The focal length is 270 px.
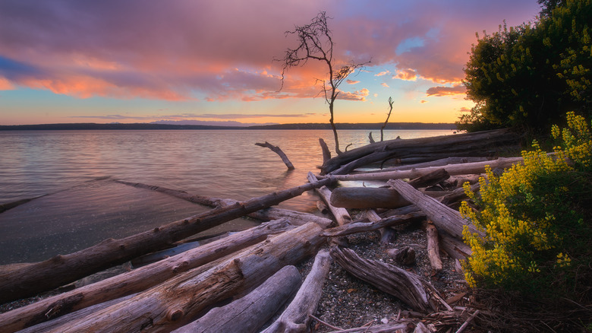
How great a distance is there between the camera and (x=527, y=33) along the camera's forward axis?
11203mm

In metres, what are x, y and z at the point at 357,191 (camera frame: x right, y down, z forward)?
(1.56, 0.63, 6.93)

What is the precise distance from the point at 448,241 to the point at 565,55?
10.6m

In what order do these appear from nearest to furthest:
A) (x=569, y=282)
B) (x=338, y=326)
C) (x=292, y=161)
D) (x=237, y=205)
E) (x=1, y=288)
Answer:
(x=569, y=282) < (x=338, y=326) < (x=1, y=288) < (x=237, y=205) < (x=292, y=161)

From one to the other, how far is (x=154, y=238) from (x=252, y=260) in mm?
2614

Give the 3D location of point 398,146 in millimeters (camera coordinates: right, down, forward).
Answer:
(5248, -1034, 13945)

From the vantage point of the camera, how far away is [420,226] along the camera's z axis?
5926mm

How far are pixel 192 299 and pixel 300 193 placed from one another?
21.9 feet

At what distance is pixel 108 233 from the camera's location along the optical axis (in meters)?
7.38

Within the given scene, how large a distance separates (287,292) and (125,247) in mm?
3355

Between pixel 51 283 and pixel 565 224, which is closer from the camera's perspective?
pixel 565 224

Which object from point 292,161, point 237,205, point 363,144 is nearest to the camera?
point 237,205

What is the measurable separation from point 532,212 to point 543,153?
2.52 ft

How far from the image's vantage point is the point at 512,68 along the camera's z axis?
438 inches

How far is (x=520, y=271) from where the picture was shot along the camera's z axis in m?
2.34

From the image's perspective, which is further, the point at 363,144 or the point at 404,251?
the point at 363,144

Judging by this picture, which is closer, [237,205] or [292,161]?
[237,205]

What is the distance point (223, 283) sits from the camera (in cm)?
335

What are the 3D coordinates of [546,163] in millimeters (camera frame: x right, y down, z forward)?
(2552, -35, 2760)

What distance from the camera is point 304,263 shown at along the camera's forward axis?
4734 millimetres

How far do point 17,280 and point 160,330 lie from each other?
3201 millimetres

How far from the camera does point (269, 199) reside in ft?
26.2

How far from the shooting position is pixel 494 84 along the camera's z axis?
12203 mm
